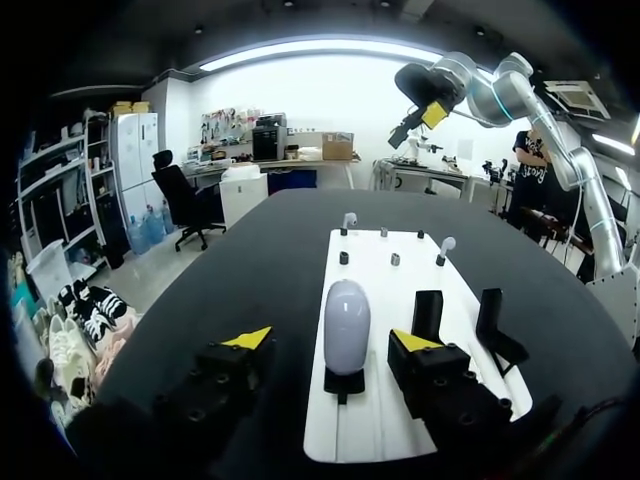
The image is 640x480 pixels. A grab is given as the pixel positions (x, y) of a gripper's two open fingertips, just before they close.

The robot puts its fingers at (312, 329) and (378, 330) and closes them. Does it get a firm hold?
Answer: Yes

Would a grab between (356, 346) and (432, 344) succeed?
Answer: No

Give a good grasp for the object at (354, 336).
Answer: [[305, 343], [386, 346]]

